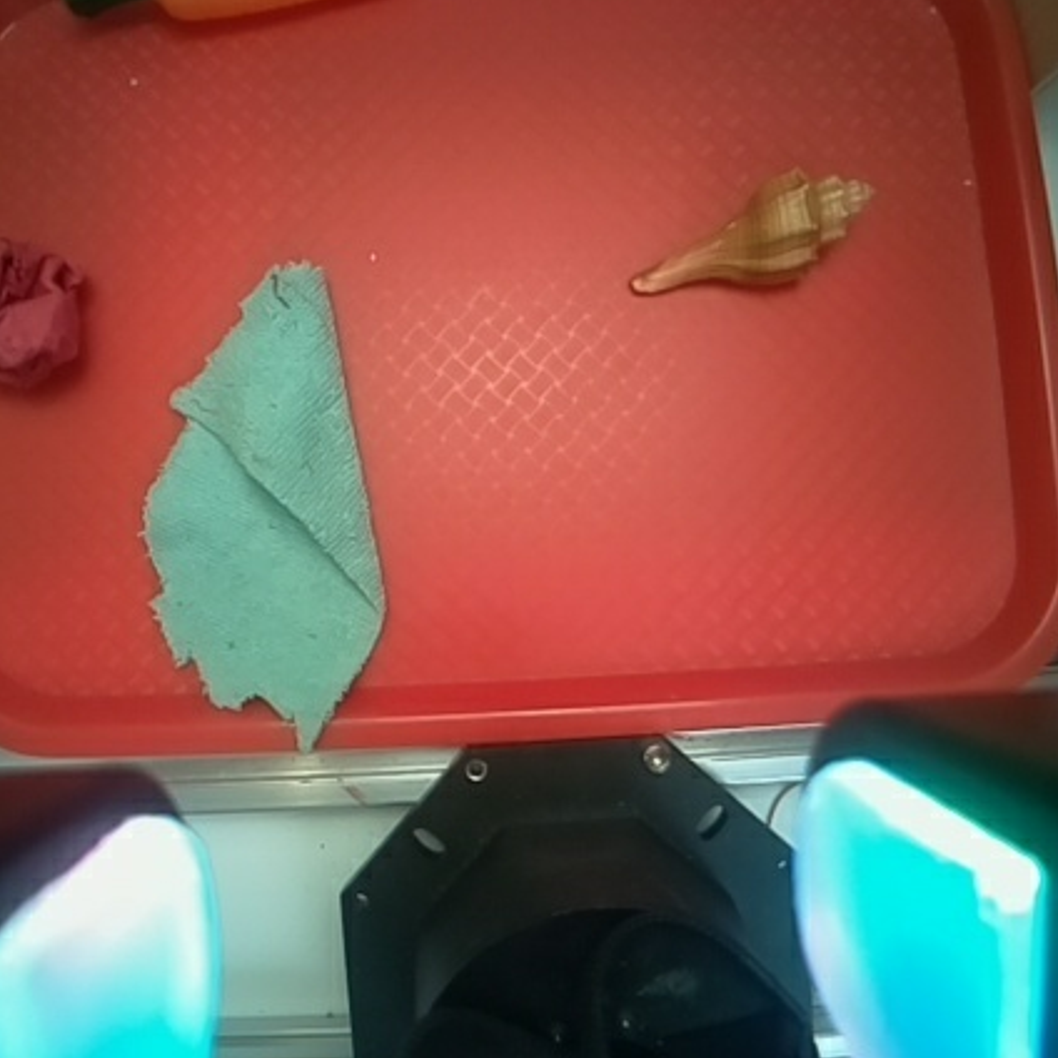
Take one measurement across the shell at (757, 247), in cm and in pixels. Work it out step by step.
Actual size ≈ 2.8 cm
Opposite edges: (737, 218), (783, 284)
Size in pixels = √((783 − 737)² + (284 − 218)²) = 80 px
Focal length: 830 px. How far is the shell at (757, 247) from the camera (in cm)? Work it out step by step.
Depth = focal length × actual size ÷ size in pixels = 830 × 2.8 ÷ 80 = 29.1 cm
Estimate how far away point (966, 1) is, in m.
0.30
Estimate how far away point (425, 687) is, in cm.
28.7
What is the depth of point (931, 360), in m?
0.30
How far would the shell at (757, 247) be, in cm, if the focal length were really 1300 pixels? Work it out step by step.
Depth = focal length × actual size ÷ size in pixels = 1300 × 2.8 ÷ 80 = 45.5 cm
